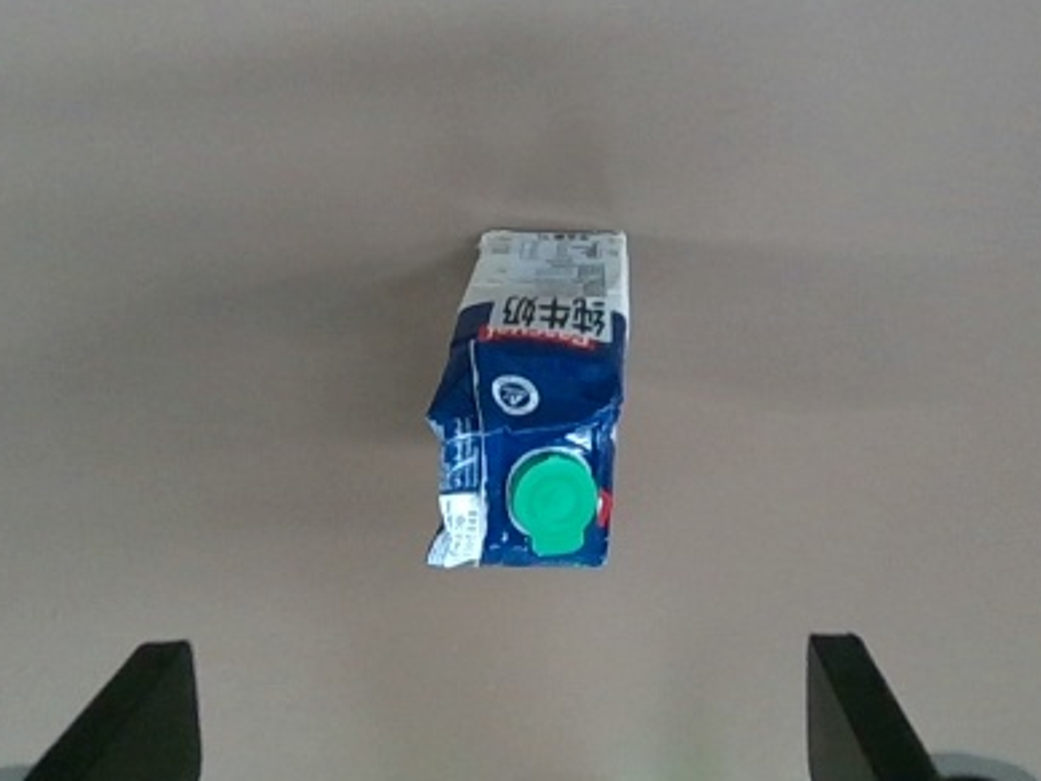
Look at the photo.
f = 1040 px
For the carton at pixel 541,407, the width is 68 mm.
The distance from the camera to the carton at pixel 541,407 is 375 mm.
